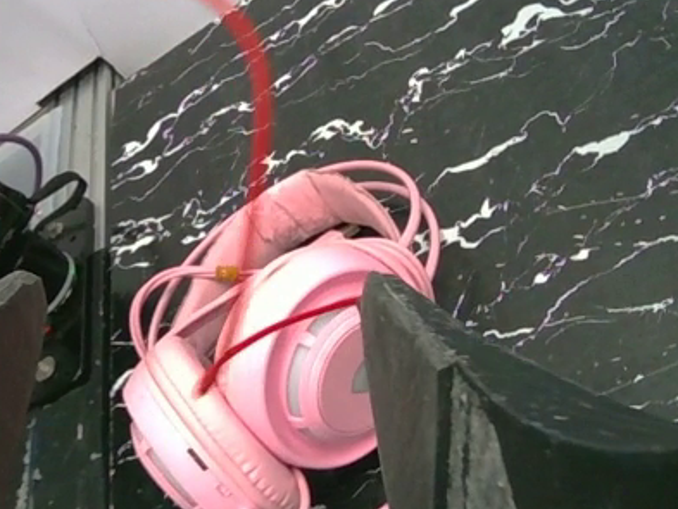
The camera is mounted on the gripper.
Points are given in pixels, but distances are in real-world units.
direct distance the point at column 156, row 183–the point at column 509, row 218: 0.314 m
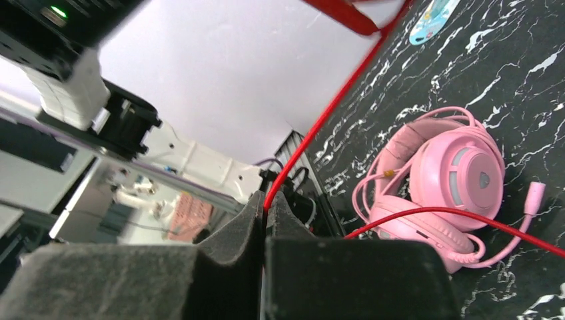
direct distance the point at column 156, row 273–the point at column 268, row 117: 0.789 m
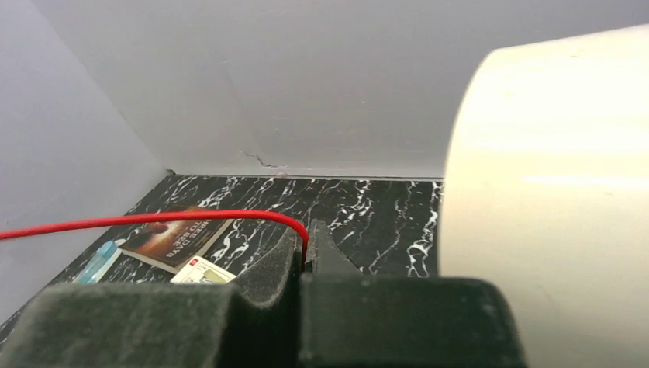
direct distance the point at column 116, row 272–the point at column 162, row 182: 0.301 m
